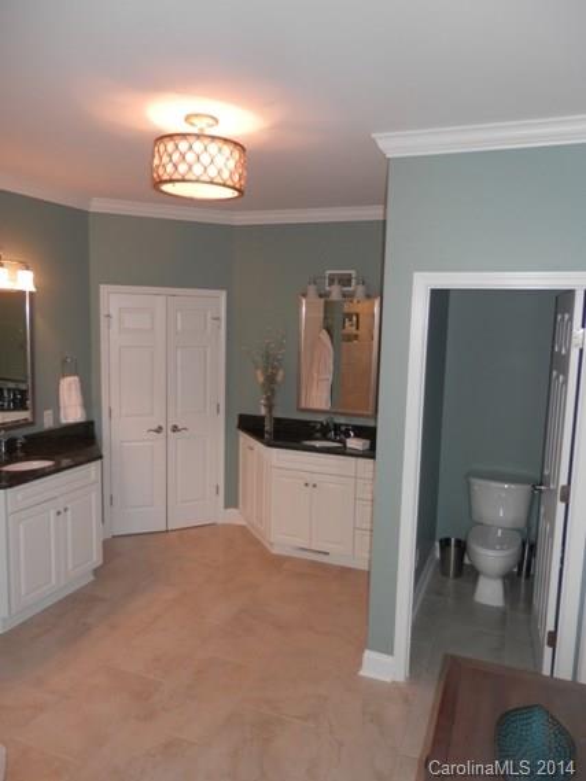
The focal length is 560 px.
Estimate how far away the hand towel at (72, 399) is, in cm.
425.8
